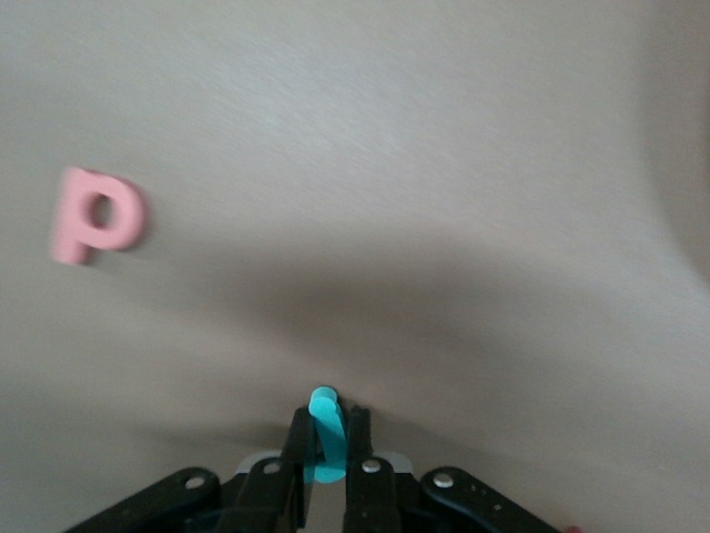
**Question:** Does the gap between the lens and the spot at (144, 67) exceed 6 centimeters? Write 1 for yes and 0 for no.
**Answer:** 1

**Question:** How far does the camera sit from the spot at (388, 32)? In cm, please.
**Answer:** 14.1 centimeters

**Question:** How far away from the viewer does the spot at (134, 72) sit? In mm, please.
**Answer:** 143 millimeters

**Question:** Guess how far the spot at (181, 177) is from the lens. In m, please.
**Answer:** 0.148 meters

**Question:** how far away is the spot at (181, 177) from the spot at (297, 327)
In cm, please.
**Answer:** 6.7 centimeters

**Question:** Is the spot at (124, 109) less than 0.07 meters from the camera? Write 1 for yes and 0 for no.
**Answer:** 0

